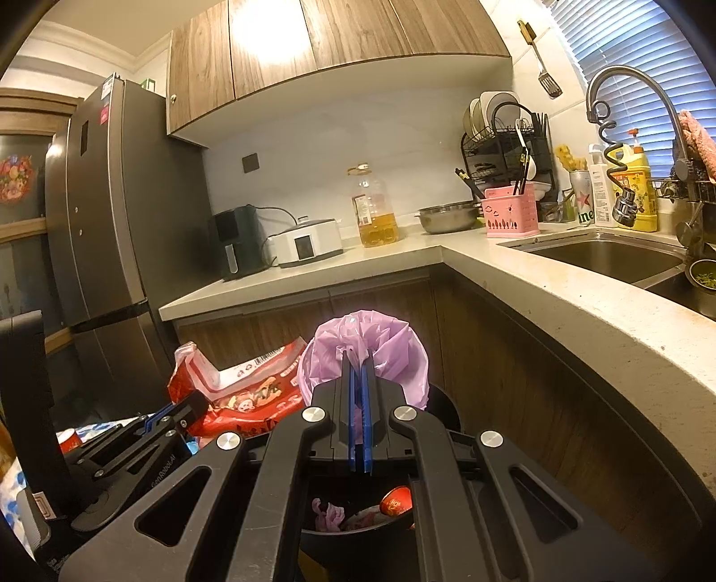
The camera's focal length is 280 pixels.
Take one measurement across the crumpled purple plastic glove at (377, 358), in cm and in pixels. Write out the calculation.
Actual size ≈ 6.7 cm
Edge pixels: (301, 356), (429, 360)
Size in the image = sqrt((429 - 301)^2 + (360 - 356)^2) = 128 px
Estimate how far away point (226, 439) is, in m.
0.066
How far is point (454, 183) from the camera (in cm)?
120.4
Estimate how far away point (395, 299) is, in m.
0.786
